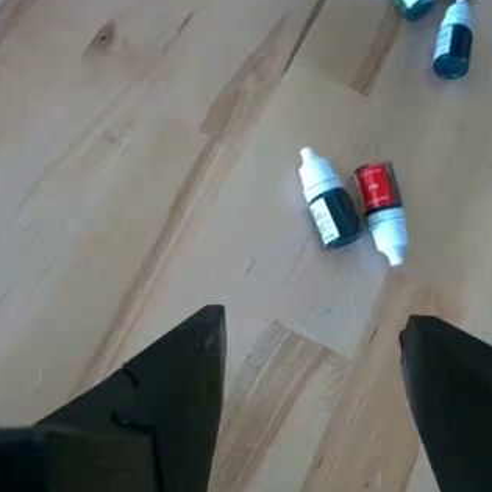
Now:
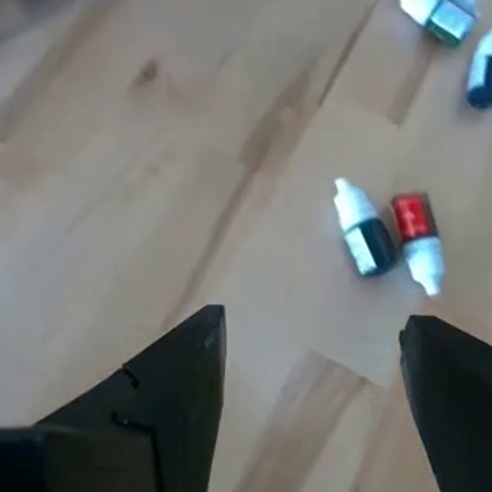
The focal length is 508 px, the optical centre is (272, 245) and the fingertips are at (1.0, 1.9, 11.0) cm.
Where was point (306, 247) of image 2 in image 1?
[269, 219]
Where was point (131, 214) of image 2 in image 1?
[88, 186]
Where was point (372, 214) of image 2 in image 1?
[336, 184]
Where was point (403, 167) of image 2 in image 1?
[368, 137]
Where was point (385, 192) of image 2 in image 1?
[349, 162]
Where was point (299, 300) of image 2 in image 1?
[262, 272]
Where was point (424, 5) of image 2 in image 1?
out of view
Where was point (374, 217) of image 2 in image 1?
[338, 187]
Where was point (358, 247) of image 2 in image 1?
[322, 218]
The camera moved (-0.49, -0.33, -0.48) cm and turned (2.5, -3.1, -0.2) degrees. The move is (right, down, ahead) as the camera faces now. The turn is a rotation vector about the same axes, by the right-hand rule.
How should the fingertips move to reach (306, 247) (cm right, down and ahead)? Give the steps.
Same point in image 1: (269, 219)
Lens distortion: small
With the camera's turn undone = (269, 219) rotated by (-2.5, 3.1, 0.2) degrees = (297, 241)
Shift in x = 297 - 306 = -9 px, too small to triangulate
Estimated depth ~ 25.9 cm
Right of the camera = (x - centre x) * depth / focal length = (306 - 272) * 25.9 / 508 = 1.7 cm
Down from the camera = (y - centre y) * depth / focal length = (247 - 245) * 25.9 / 508 = 0.1 cm
Offset = (right, down, depth) - fingertips = (1.7, 0.1, 25.9) - (1.0, 1.9, 11.0) = (0.7, -1.8, 14.9) cm
Between the fingers? no
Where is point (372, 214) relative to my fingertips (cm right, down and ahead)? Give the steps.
Same point in image 1: (336, 184)
Lens distortion: small
With the camera's turn undone = (336, 184) rotated by (-2.5, 3.1, 0.2) degrees = (364, 206)
Shift in x = 364 - 372 = -8 px, too small to triangulate
Estimated depth ~ 25.1 cm
Right of the camera = (x - centre x) * depth / focal length = (372 - 272) * 25.1 / 508 = 4.9 cm
Down from the camera = (y - centre y) * depth / focal length = (214 - 245) * 25.1 / 508 = -1.5 cm
Offset = (right, down, depth) - fingertips = (4.9, -1.5, 25.1) - (1.0, 1.9, 11.0) = (3.9, -3.4, 14.1) cm
Between the fingers? no
